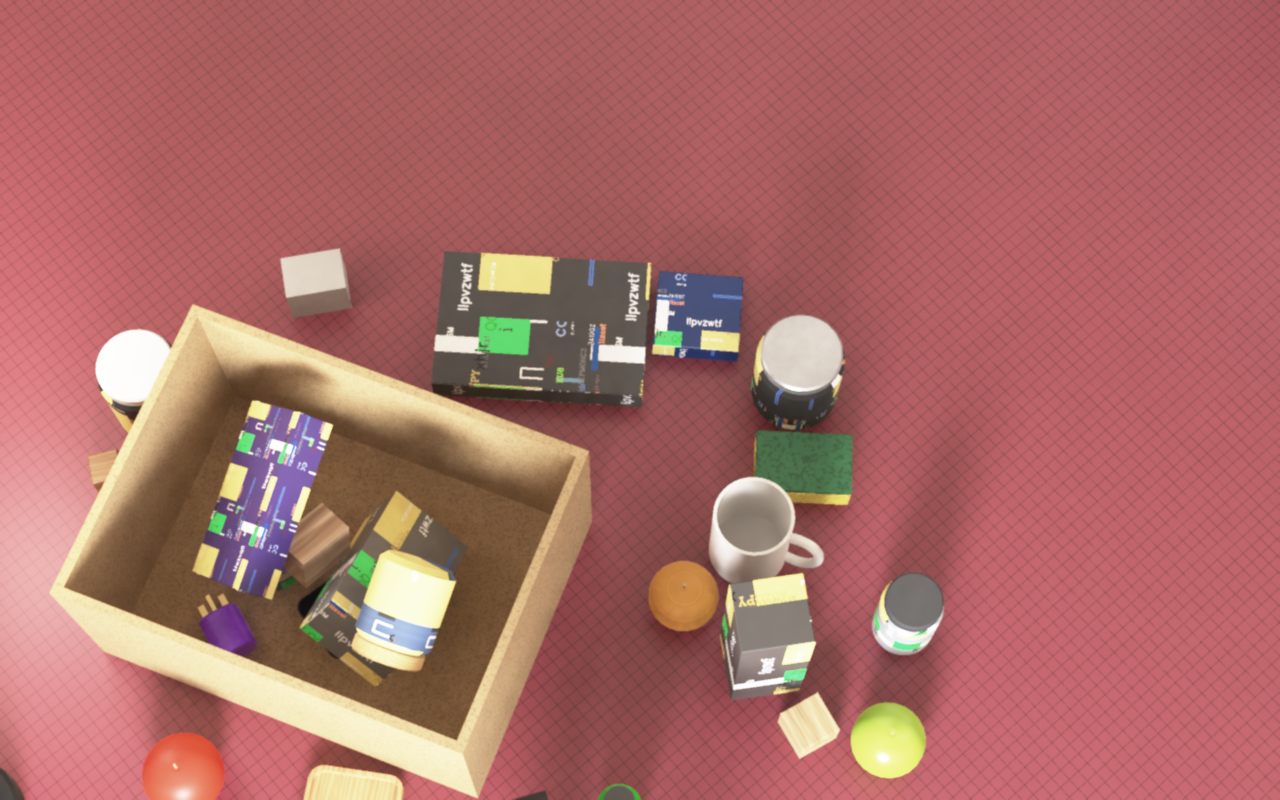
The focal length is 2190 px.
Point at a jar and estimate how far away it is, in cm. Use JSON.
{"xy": [797, 372], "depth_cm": 215.1}
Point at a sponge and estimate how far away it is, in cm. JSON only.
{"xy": [806, 464], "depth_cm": 219.8}
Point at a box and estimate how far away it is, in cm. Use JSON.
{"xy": [766, 636], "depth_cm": 197.2}
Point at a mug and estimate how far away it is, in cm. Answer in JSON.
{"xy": [756, 528], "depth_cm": 221.0}
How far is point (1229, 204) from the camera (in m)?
2.34
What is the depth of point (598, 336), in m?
2.25
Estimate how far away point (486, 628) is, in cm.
217.3
